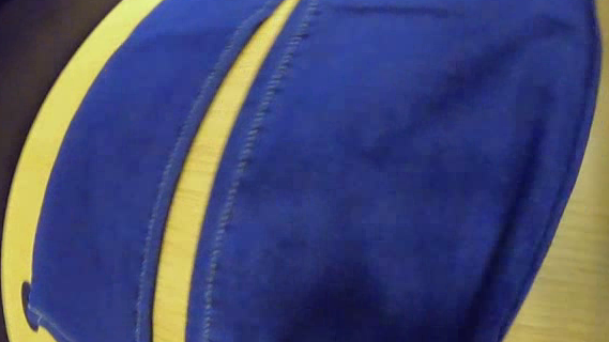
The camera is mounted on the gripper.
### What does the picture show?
Blue fabric with stitched edges lies on a light yellowish wooden surface, with a narrow gap between two sections and a dark area at the upper left.

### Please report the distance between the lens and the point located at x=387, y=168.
13 centimeters.

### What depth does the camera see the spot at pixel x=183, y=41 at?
22 centimeters.

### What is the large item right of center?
Blue stitched fabric

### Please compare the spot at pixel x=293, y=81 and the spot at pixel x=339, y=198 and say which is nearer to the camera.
The spot at pixel x=339, y=198.

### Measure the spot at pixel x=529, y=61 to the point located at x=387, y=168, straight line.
9 centimeters.

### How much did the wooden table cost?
I can't tell the table's price from a photo.

